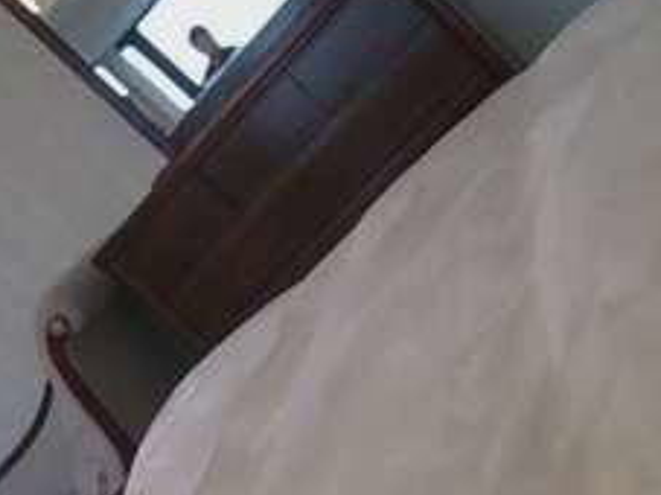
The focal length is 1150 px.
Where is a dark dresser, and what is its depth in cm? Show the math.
Position in the image: (382, 65)
Edge pixels: (138, 298), (447, 1)
Apparent size = sqrt((447 - 138)**2 + (298 - 1)**2) = 429 px
Physical size ~ 114.9 cm
Distance from the camera = focal length * physical size / apparent size = 1150 * 114.9 / 429 = 308.0 cm
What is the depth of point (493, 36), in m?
3.033
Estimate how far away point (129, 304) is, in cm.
340.2
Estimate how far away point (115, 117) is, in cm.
349.7
